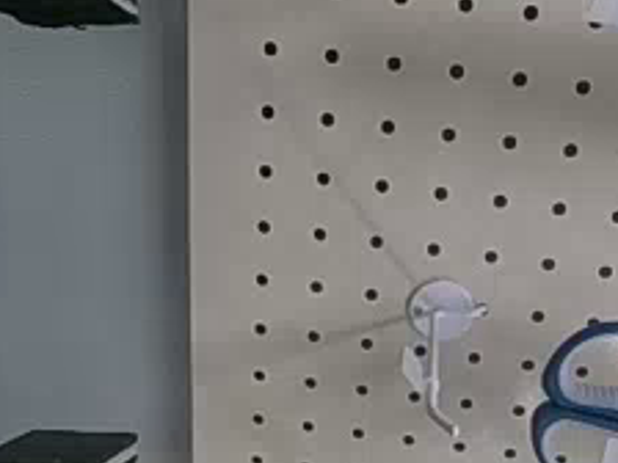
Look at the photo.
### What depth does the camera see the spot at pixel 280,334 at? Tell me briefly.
It's about 13.0 inches away.

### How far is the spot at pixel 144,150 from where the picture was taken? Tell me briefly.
Close to 13.6 inches.

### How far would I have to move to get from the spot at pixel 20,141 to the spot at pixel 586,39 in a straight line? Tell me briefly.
It's about 11.9 inches.

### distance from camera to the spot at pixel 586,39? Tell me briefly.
It's roughly 9.8 inches from the lens.

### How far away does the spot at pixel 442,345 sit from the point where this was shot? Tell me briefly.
12.2 inches.

